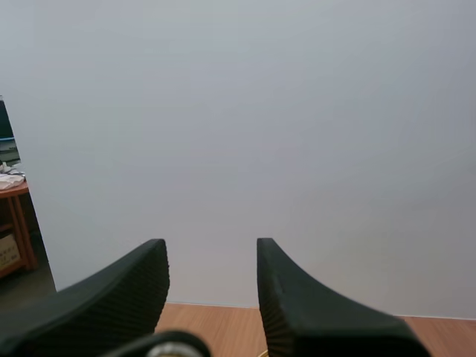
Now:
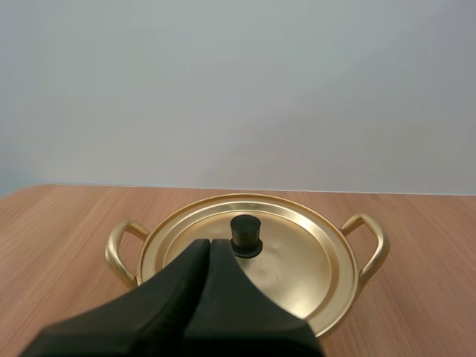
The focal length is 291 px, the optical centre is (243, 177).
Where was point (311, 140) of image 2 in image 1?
[385, 261]
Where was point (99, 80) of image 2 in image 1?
[181, 212]
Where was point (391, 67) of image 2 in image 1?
[465, 188]
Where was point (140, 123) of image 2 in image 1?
[215, 246]
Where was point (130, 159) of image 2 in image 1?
[205, 279]
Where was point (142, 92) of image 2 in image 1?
[218, 220]
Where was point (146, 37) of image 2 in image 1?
[222, 176]
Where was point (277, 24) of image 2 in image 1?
[340, 159]
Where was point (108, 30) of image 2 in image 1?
[191, 172]
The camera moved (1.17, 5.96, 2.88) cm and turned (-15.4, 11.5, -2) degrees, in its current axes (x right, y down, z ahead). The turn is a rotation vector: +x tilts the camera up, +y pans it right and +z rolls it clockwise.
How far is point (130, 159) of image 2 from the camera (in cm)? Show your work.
In image 1: (205, 279)
Lens distortion: small
Corrected for the turn = (205, 279) rotated by (15.4, -11.5, 2) degrees = (145, 197)
Parallax in y = 197 - 159 = 38 px
Pixels from centre = 197 - 177 = 20 px
Depth = (focal length * move down - pixels from centre * move ahead) / parallax = (291 * 5.96 - 20 * 2.88) / 38 = (1734.36 - 57.6) / 38 = 1676.76 / 38 = 44.1 cm
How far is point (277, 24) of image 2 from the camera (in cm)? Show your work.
In image 1: (340, 159)
Lens distortion: small
Corrected for the turn = (340, 159) rotated by (15.4, -11.5, 2) degrees = (283, 82)
Parallax in y = 82 - 24 = 58 px
Pixels from centre = 82 - 177 = -95 px
Depth = (focal length * move down - pixels from centre * move ahead) / parallax = (291 * 5.96 - (-95) * 2.88) / 58 = (1734.36 - (-273.6)) / 58 = 2007.96 / 58 = 34.6 cm
